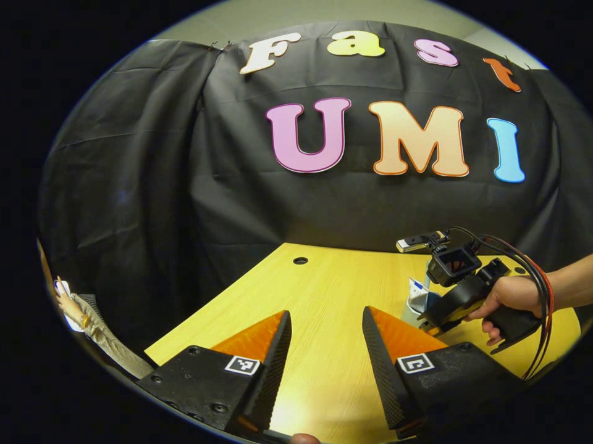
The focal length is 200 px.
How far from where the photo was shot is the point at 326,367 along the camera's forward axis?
246 mm

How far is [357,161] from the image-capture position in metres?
0.612

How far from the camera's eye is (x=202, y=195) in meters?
0.819

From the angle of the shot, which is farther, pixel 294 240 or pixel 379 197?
pixel 294 240

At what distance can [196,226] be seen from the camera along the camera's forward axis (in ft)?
2.846

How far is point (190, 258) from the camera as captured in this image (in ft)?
2.774

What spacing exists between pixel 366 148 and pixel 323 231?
383mm

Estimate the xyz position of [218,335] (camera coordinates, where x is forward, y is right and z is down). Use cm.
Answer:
(33.4, -17.9, 26.8)

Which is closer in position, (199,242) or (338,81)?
(338,81)

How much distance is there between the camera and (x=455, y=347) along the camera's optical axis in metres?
0.052

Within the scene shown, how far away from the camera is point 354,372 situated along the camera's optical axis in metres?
0.227

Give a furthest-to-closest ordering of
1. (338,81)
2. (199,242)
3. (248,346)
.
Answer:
(199,242)
(338,81)
(248,346)

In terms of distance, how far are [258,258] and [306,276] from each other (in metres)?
0.337

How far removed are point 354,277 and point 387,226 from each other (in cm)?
26.0

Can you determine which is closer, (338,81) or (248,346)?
(248,346)

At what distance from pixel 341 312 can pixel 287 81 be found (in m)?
0.875

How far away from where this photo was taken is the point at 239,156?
0.733 m

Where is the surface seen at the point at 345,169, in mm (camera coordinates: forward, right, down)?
(635, 162, -206)

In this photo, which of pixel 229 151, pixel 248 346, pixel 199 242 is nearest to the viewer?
pixel 248 346

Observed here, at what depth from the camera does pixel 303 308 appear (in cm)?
41.8

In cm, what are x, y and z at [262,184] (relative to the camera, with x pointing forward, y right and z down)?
(74.9, -13.3, -16.4)

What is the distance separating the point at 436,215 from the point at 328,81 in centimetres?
67.8

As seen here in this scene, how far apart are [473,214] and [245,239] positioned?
3.006 ft
